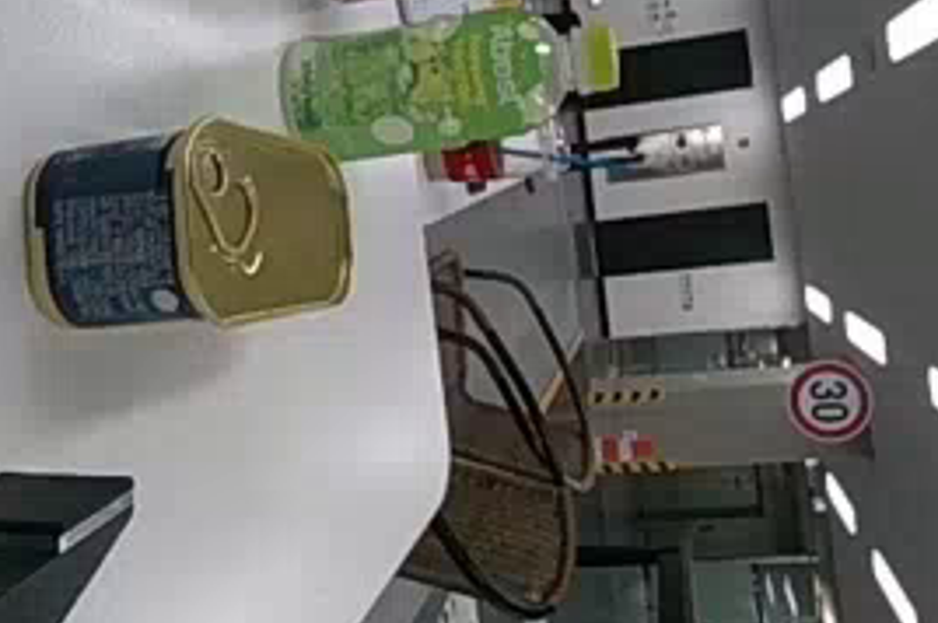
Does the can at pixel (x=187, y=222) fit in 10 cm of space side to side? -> Yes
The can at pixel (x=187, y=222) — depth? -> Approx. 18.8 cm
